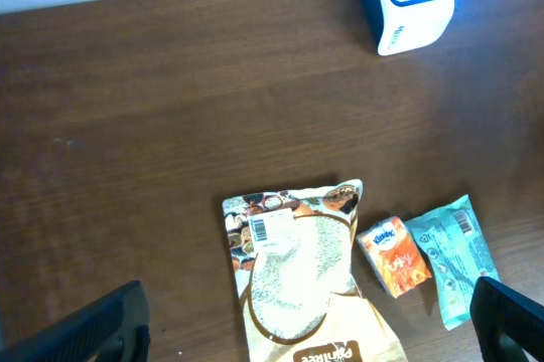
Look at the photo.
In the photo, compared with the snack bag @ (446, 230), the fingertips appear lower.
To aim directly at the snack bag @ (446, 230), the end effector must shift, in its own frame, down.
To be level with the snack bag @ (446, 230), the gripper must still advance 22.7 cm.
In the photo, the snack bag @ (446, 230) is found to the right of the gripper.
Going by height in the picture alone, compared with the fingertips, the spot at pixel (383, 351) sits lower.
